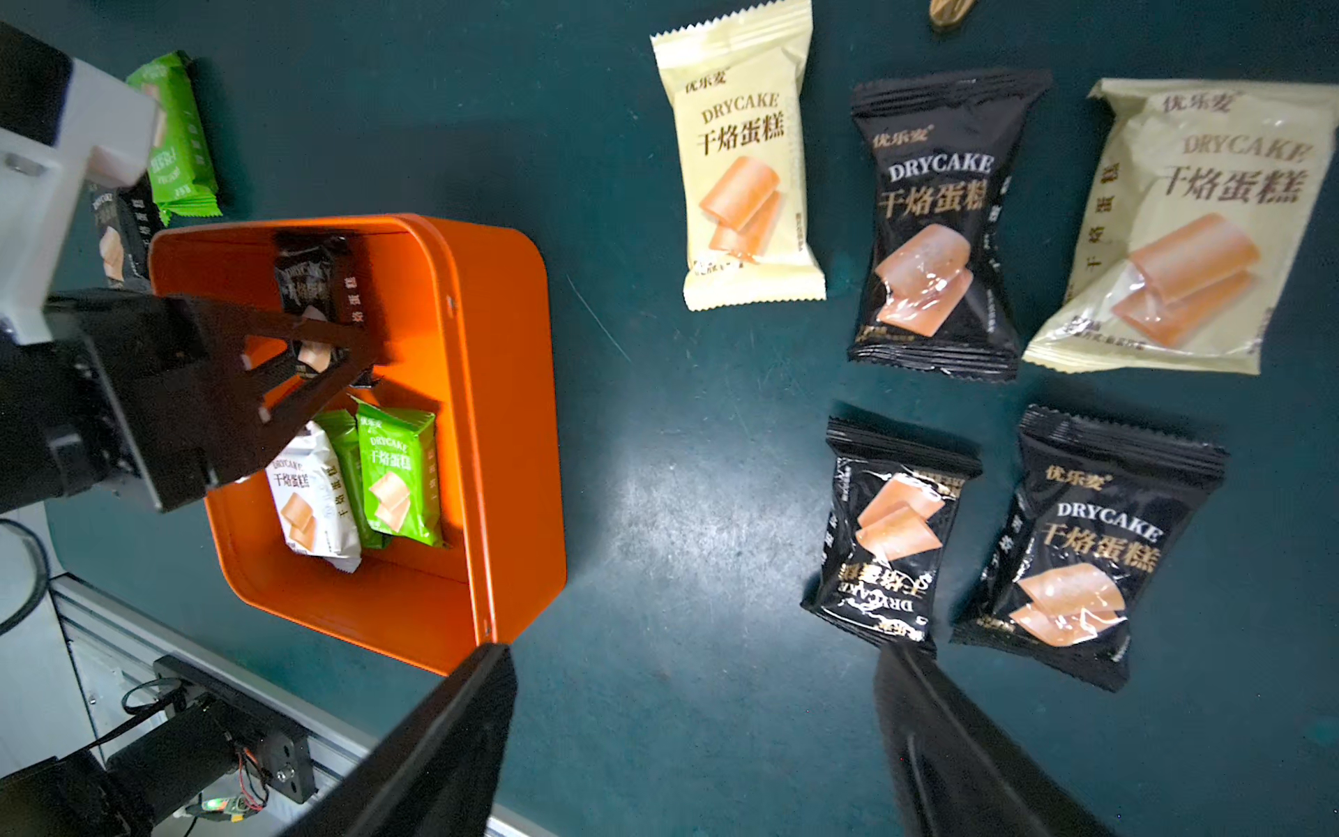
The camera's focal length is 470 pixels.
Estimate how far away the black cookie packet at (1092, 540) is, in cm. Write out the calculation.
Physical size ≈ 8.6 cm
Edge pixels: (1053, 666), (1129, 426)
Size in pixels = sqrt((1129 - 1053)^2 + (666 - 426)^2) = 252 px
Depth = focal length * physical size / size in pixels = 470 * 8.6 / 252 = 16.0 cm
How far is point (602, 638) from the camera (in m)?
0.258
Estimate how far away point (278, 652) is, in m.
0.388
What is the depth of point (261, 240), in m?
0.238
